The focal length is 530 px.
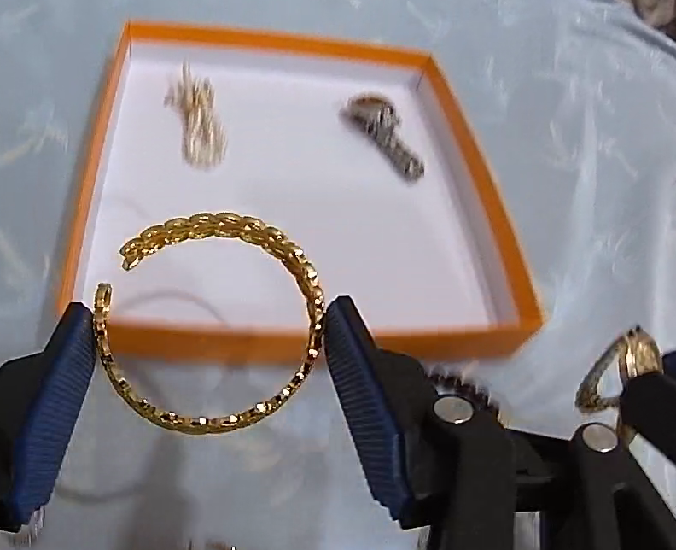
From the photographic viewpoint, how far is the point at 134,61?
0.294 metres

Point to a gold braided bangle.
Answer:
[206,227]

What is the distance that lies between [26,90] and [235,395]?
0.222m

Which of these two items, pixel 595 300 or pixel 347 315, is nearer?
pixel 347 315

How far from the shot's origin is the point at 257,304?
233mm

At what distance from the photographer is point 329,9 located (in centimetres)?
38.1

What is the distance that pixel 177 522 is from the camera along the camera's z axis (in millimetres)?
172

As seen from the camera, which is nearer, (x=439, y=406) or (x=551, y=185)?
(x=439, y=406)

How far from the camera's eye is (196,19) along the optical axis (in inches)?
13.45

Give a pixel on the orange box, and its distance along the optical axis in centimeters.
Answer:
(292,341), 19.8 centimeters

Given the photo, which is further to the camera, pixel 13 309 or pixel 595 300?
pixel 595 300

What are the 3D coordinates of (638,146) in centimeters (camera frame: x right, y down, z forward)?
(28.2, -9.8, 41.8)

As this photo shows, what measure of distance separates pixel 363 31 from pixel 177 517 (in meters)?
0.355

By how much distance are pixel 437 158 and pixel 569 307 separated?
123 millimetres

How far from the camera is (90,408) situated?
7.23 inches

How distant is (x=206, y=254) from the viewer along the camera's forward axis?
0.238m

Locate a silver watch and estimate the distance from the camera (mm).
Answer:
(386, 136), 306 mm

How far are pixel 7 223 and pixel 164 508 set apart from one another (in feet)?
0.496

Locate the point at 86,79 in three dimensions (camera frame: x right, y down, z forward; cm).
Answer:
(-15.2, -11.8, 27.9)

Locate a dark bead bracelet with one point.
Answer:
[463, 388]

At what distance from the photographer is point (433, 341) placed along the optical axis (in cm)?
21.8
